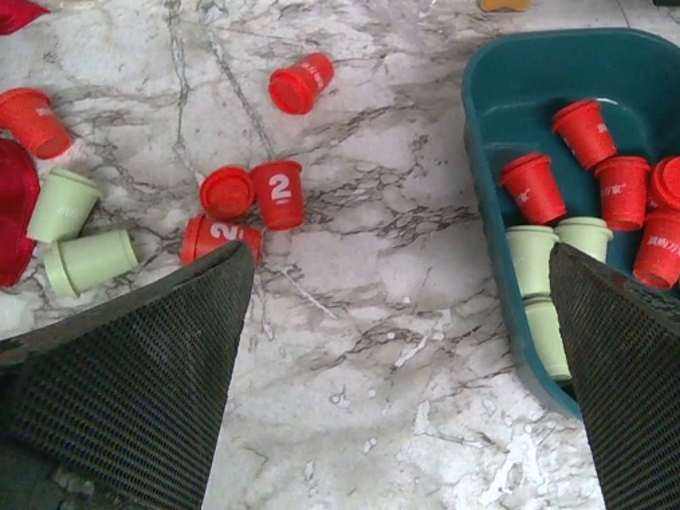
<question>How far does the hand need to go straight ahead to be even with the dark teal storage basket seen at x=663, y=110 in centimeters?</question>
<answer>About 20.1 centimeters</answer>
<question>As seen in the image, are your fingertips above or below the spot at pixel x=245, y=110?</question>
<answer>Below</answer>
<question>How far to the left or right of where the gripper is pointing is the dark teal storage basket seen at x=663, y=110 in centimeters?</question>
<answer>19.2 centimeters right</answer>
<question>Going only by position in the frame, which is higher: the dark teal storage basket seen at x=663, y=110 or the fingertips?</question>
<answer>The dark teal storage basket seen at x=663, y=110</answer>
